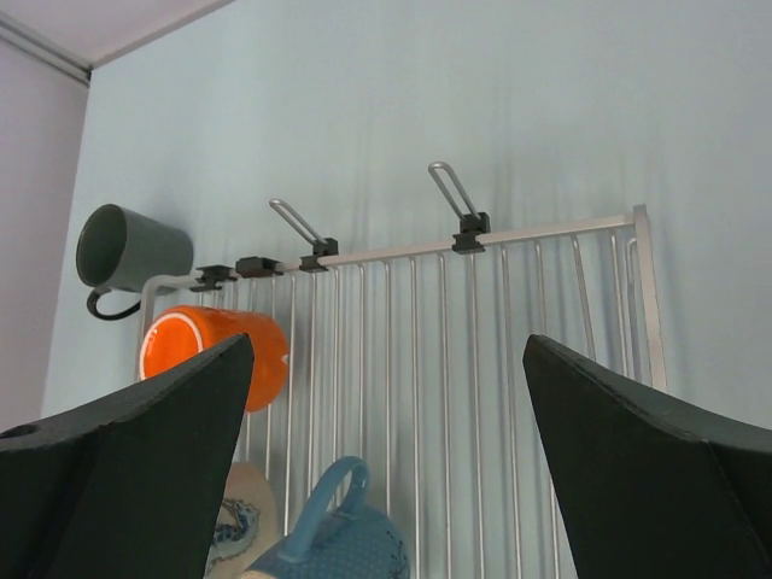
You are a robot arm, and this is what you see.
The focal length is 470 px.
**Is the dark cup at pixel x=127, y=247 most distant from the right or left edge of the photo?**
right

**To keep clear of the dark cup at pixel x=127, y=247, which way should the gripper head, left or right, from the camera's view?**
right

